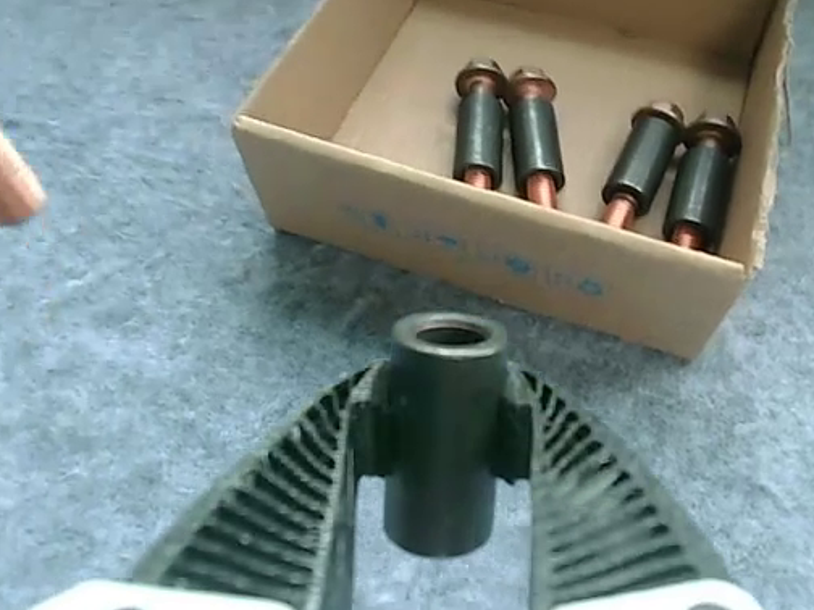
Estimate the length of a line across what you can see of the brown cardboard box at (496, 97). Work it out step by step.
Actual size ≈ 15.7 cm
Endpoints: (285, 50), (775, 160)
Apparent size = √((775 - 285)² + (160 - 50)²) = 502 px
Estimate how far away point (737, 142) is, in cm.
26.3
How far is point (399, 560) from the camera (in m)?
0.198
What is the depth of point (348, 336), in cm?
23.5
